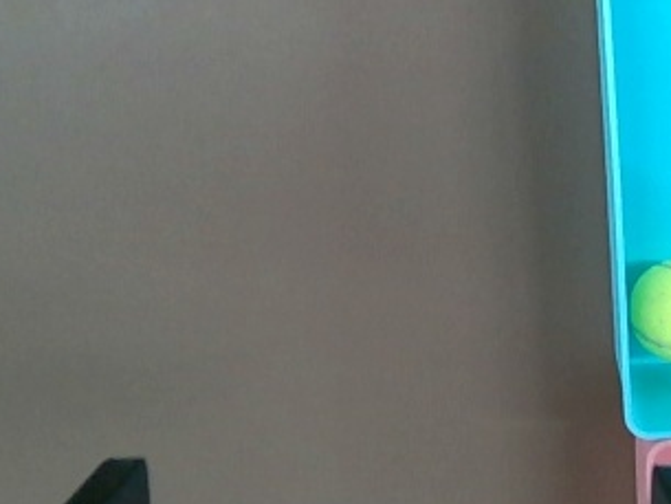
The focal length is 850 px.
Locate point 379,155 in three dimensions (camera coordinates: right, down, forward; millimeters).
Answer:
(31, -66, 581)

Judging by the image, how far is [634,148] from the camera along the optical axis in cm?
54.8

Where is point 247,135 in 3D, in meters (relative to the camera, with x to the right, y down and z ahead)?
(-0.059, -0.081, 0.595)

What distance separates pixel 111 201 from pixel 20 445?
195mm

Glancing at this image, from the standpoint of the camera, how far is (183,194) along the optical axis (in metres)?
0.611

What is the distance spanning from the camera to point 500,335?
1.939 feet

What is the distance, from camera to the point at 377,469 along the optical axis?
2.056 feet

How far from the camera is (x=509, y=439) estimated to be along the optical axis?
60.5 cm

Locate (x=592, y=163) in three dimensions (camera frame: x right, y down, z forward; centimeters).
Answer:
(17.4, -5.9, 55.6)

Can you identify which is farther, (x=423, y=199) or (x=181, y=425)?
(x=181, y=425)

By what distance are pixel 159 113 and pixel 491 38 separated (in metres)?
0.233

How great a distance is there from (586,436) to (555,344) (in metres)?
0.071

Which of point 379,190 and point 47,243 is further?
point 47,243

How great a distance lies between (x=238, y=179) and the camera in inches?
23.69

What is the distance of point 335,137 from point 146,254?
158 mm

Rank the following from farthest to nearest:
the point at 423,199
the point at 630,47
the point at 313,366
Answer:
the point at 313,366
the point at 423,199
the point at 630,47

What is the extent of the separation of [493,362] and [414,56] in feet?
0.718

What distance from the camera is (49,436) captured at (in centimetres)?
66.5

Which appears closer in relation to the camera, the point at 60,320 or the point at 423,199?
the point at 423,199

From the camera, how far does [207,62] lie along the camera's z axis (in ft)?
1.933

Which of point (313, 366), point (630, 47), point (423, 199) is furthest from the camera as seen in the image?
point (313, 366)

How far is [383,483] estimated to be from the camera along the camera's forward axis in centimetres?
62.8

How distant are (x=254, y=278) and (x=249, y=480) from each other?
5.89 inches
